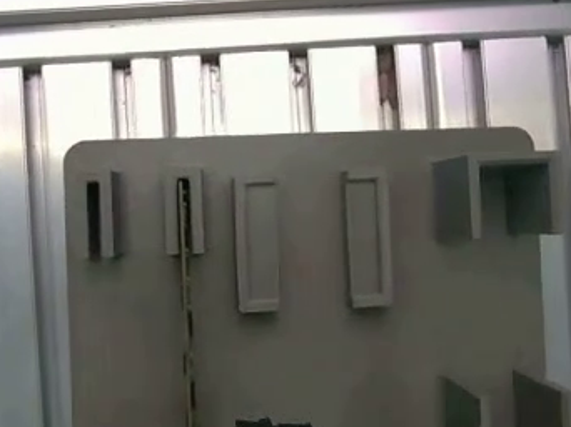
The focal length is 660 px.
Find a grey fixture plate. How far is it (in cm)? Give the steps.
Position in the image: (341, 317)
Edges: (72, 342), (541, 326)
Size in pixels = sqrt((541 - 72)^2 + (342 - 326)^2) = 469 px
Actual size ≈ 20.5 cm
Depth = focal length * actual size / size in pixels = 660 * 20.5 / 469 = 28.8 cm
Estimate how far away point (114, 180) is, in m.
0.27
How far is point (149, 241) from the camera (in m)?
0.29
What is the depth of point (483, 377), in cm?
28.8
